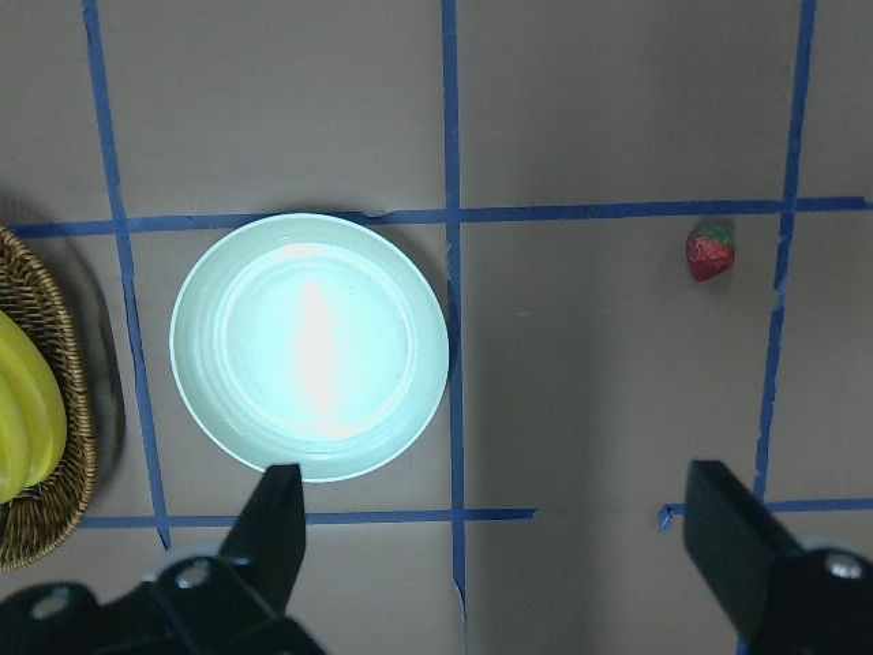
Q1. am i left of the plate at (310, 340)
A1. No.

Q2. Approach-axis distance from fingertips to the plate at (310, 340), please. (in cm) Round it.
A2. 30 cm.

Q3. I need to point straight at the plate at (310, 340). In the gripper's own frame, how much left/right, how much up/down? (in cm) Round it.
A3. Left: 12 cm, down: 4 cm.

